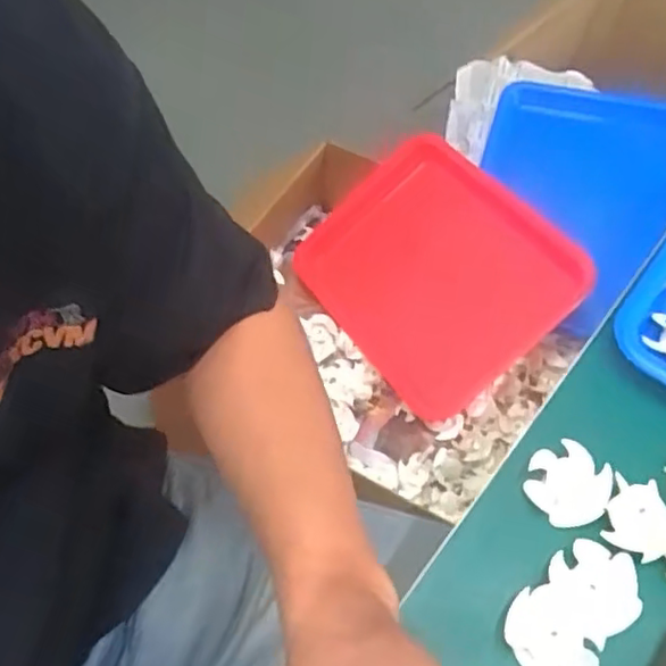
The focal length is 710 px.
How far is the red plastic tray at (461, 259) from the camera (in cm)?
94.0
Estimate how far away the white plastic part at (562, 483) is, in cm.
39.0
